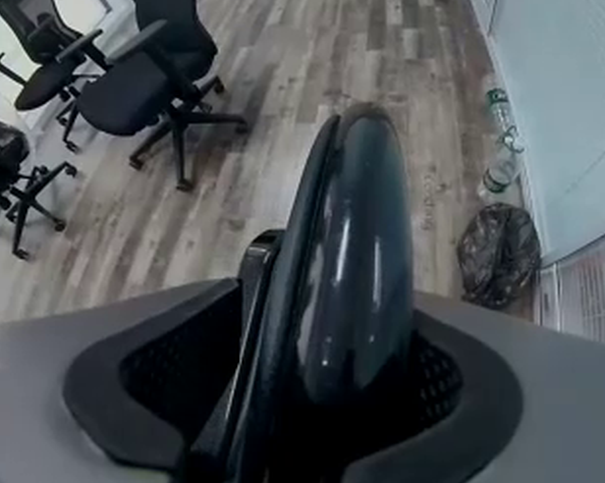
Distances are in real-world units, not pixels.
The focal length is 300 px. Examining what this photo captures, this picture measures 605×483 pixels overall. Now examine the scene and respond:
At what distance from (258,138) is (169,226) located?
21.83 inches

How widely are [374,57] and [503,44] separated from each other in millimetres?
606

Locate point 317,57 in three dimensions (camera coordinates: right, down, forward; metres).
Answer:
(0.086, -0.922, 1.306)

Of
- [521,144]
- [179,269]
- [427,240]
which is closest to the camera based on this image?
[521,144]

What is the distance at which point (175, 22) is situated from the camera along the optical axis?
0.85 m

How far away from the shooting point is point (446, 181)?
3.329ft

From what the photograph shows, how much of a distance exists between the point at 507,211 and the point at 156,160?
1.52 m

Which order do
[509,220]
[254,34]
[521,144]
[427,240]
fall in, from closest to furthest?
[521,144], [509,220], [427,240], [254,34]

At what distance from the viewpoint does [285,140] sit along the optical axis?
121.8 cm

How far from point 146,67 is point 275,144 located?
0.63 metres

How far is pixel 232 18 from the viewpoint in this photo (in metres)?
1.58

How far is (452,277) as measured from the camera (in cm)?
94.5

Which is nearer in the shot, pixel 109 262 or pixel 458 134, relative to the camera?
pixel 458 134

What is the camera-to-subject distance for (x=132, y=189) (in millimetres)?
1350

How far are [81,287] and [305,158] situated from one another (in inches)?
47.81

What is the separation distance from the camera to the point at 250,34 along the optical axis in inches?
58.41

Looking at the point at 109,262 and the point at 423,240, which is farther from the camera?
the point at 109,262

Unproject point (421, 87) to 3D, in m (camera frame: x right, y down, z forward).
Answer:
(0.537, -0.639, 1.122)

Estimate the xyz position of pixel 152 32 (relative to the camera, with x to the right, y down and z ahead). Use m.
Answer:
(-0.459, -0.593, 0.664)

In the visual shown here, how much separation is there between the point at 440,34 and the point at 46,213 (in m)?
2.36

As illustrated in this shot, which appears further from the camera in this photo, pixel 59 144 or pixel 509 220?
pixel 59 144

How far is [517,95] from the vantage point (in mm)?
907

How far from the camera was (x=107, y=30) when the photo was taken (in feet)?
6.33
